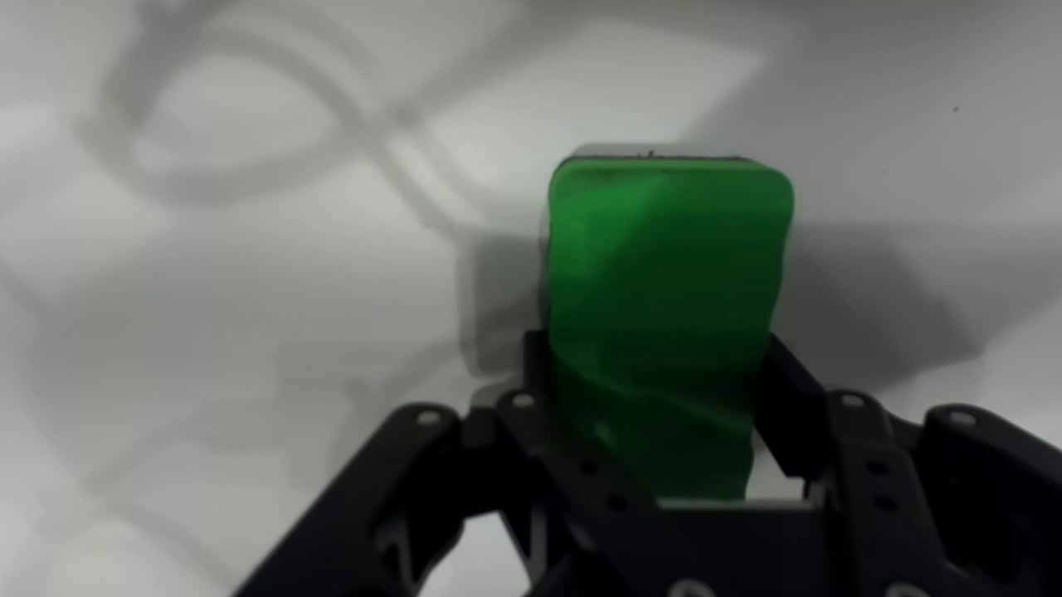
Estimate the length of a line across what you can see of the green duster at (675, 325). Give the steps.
True span ≈ 5.4 cm
Edges: (542, 316), (769, 332)
Apparent span = sqrt((769 - 542)^2 + (332 - 316)^2) = 228 px
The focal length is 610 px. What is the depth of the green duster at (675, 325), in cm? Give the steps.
Depth = focal length * true span / apparent span = 610 * 5.4 / 228 = 14.4 cm
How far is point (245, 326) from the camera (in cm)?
16.4
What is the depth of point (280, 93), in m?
0.144
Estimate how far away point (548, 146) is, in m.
0.148
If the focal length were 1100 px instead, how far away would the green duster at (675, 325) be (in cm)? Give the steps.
Depth = focal length * true span / apparent span = 1100 * 5.4 / 228 = 26.1 cm
